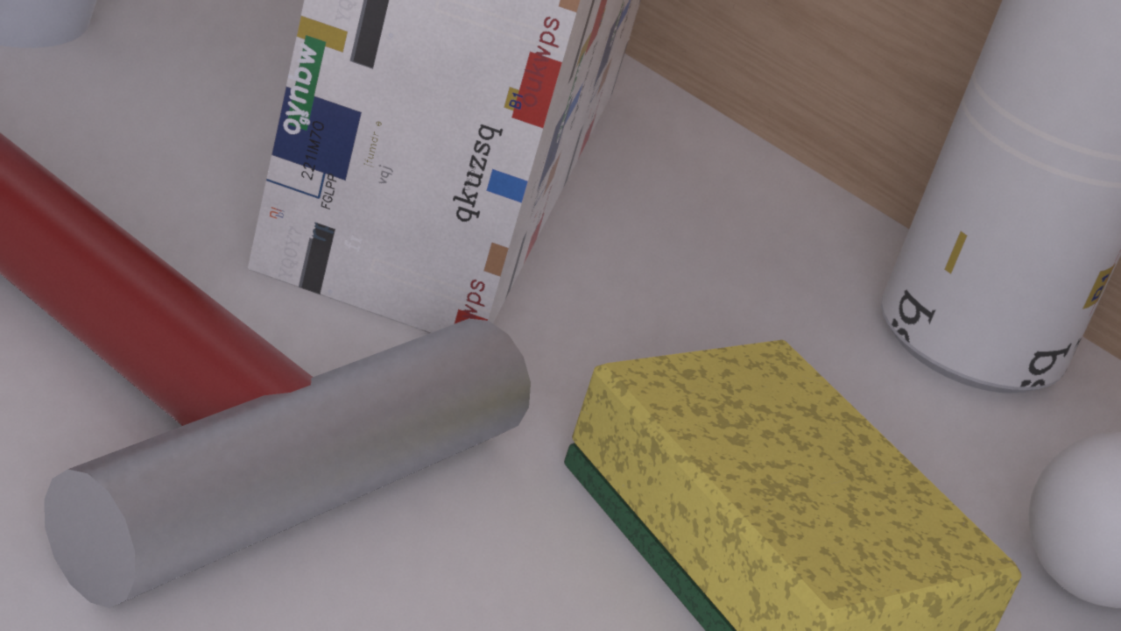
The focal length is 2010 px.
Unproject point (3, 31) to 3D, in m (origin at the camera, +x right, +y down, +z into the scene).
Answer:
(-0.152, -0.077, 0.547)

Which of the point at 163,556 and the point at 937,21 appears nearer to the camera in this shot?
the point at 163,556

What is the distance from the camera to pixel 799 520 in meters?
0.41

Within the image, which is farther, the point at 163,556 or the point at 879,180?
the point at 879,180

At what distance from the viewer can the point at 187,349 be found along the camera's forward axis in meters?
0.41

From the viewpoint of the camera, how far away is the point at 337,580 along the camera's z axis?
0.40m

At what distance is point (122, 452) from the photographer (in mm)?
376

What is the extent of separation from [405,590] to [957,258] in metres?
0.19

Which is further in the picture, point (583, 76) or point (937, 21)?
point (937, 21)

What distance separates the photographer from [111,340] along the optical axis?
0.42m

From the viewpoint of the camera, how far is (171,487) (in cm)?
37.1

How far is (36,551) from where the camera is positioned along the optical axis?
384 mm

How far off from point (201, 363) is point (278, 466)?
0.117 ft

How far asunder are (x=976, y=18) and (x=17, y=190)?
275mm

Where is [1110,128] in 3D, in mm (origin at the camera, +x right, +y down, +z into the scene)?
(133, -45, 487)

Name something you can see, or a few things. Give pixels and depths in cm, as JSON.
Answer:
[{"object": "hammer", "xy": [241, 397], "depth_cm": 40.6}]

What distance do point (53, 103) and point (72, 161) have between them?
30mm

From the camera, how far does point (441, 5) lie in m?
0.44
